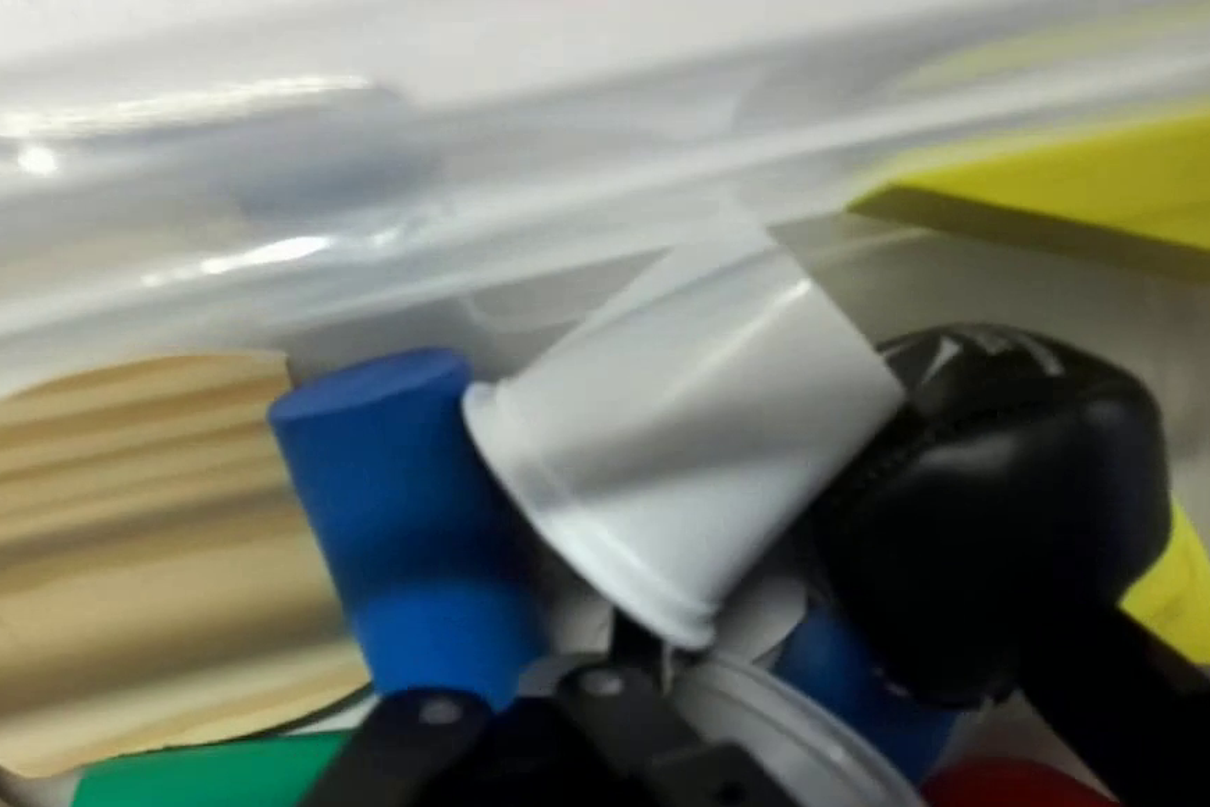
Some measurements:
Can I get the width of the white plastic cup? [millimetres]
49
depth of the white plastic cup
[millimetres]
132
